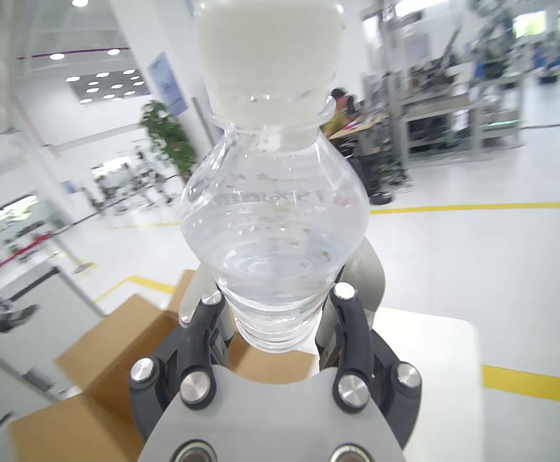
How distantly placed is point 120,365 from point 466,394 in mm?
664

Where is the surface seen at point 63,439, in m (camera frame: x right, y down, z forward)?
(-0.346, 0.339, 0.291)

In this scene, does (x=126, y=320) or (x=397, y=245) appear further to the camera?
(x=397, y=245)

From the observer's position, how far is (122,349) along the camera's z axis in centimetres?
45.3

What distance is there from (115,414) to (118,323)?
19.1 centimetres

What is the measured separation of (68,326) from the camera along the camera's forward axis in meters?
0.840

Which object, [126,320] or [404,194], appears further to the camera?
[404,194]

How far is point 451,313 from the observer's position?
102.1 centimetres

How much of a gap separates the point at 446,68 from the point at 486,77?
561 mm

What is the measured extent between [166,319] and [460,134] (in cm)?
402.6

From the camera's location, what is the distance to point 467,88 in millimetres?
2435

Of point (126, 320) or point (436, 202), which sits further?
point (436, 202)

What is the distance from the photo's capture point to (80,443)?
28.6 cm

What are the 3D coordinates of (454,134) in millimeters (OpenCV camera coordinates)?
(2530, -1355, 2833)

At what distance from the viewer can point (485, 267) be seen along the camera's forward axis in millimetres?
1165

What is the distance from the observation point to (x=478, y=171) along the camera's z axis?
2077 mm

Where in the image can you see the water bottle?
(273, 211)

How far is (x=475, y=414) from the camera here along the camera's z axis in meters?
0.291
